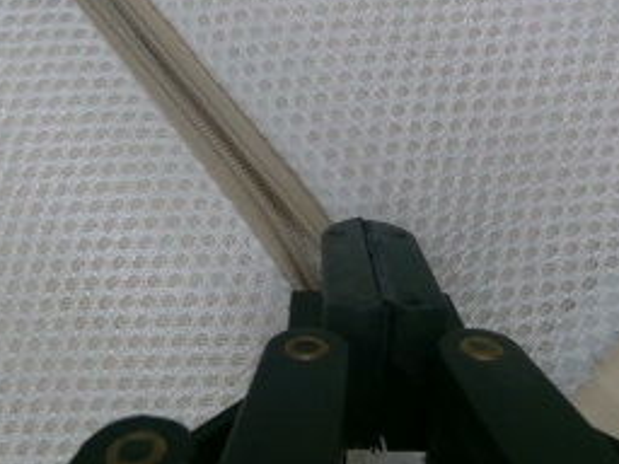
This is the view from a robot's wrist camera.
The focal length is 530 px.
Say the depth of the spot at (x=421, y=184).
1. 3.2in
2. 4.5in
2
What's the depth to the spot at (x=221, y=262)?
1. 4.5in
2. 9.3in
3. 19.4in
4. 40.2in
1
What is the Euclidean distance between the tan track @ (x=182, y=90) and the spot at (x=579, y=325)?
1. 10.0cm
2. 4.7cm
1
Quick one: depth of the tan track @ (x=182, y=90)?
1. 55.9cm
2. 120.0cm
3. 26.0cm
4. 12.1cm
4
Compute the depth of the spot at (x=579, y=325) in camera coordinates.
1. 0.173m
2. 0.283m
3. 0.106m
3
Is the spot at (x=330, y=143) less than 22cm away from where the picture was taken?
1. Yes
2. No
1
